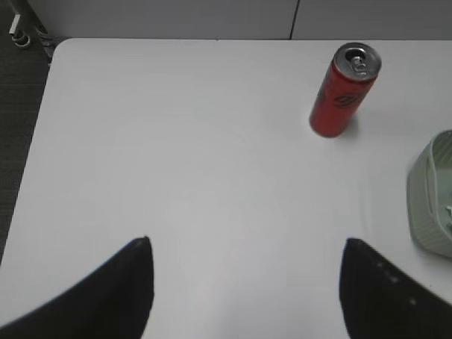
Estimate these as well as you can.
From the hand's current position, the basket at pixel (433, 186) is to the right.
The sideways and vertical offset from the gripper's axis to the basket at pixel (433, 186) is 214 millimetres to the right and 93 millimetres down.
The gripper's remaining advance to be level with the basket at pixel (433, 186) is 281 millimetres.
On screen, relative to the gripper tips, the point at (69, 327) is lower.
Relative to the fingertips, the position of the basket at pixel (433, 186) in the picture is higher.
